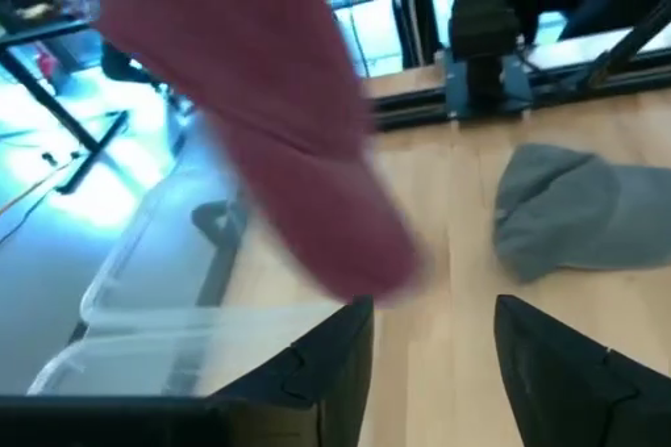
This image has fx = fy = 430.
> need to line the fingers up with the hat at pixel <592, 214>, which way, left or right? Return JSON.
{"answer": "right"}
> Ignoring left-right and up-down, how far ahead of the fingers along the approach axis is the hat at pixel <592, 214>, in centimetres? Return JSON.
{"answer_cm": 31.4}
